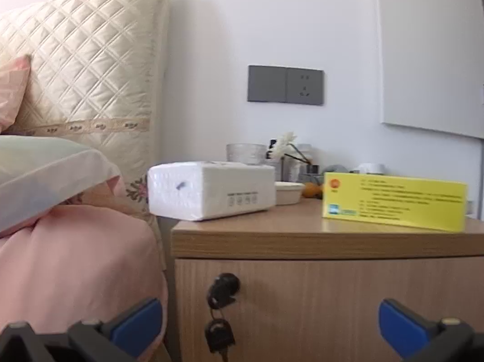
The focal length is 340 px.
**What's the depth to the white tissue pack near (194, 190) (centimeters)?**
About 31.8 centimeters from the camera.

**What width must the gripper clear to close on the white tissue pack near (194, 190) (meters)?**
Looks like 0.055 meters.

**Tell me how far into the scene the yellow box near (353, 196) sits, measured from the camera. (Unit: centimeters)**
The depth is 35.9 centimeters.

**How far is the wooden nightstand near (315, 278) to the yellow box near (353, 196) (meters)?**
They're about 0.107 meters apart.

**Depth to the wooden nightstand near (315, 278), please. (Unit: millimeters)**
About 305 millimeters from the camera.

